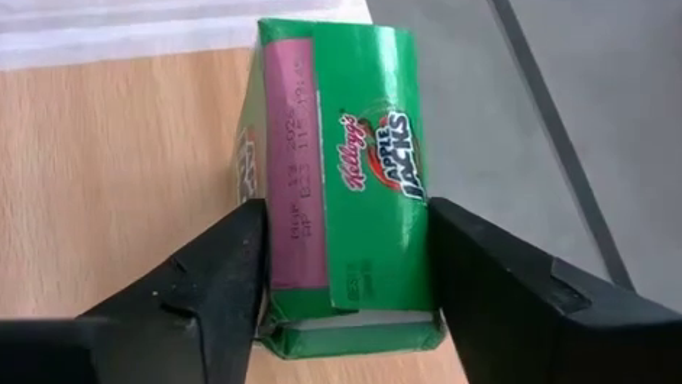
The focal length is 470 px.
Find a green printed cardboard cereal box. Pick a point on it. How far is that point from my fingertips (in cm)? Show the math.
Where the fingertips would meet: pixel (359, 225), depth ≈ 10.9 cm
Green printed cardboard cereal box: pixel (330, 161), depth ≈ 9.6 cm
Forward = object depth - fingertip depth = 9.6 - 10.9 = -1.3 cm
Right of the fingertips ≈ -0.7 cm
Down from the fingertips ≈ -1.5 cm
Distance = √(forward² + right² + down²) = √((-1.3)² + (-0.7)² + (-1.5)²) = 2.1 cm
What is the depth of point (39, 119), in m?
0.204
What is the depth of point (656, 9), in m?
1.895
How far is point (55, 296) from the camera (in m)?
0.185
